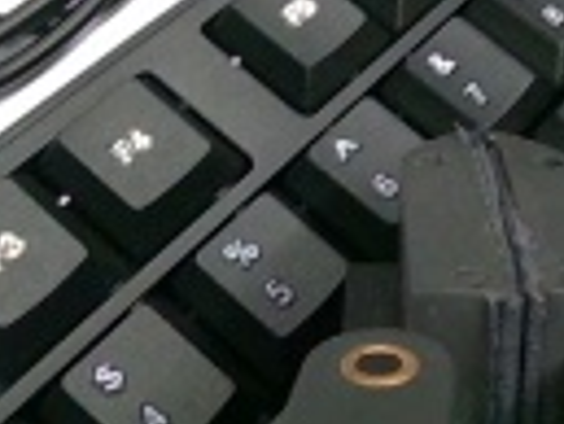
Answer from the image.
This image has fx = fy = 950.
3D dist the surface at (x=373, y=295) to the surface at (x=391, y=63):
4.6cm.
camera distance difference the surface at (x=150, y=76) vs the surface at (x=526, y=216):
3.8cm.
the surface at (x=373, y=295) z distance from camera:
9.2cm.
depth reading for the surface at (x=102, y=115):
11.7cm.
